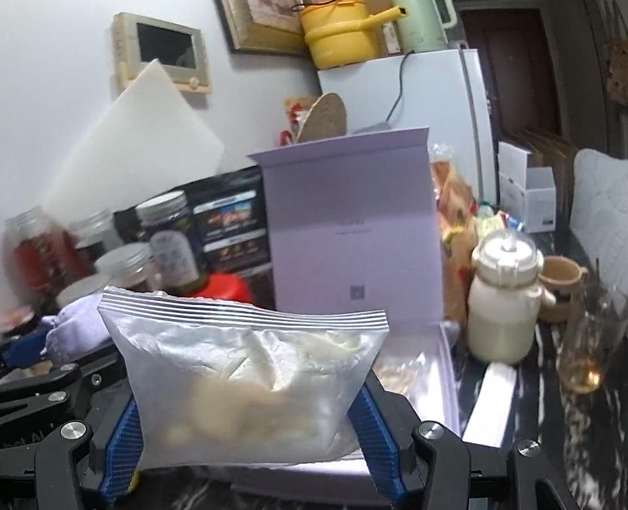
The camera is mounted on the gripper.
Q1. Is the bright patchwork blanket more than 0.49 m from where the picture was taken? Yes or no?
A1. no bright patchwork blanket visible

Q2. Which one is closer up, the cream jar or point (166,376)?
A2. point (166,376)

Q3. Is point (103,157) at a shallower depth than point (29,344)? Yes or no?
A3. no

